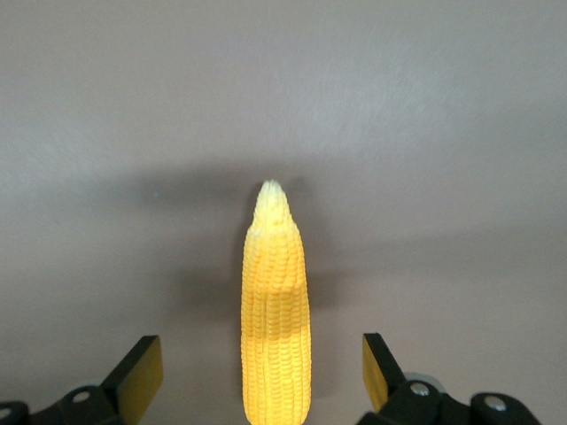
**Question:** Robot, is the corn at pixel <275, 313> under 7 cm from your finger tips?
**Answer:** yep

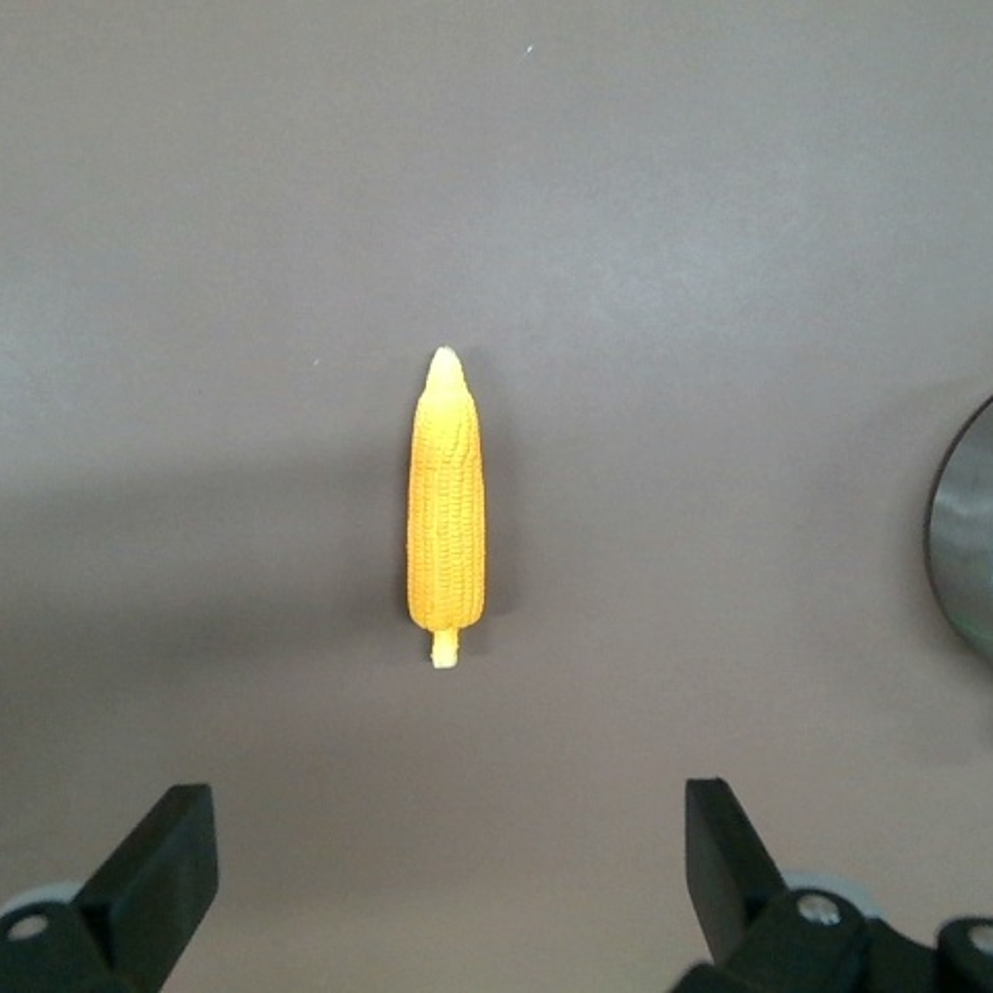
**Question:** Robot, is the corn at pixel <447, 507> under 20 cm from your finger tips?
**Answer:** nope

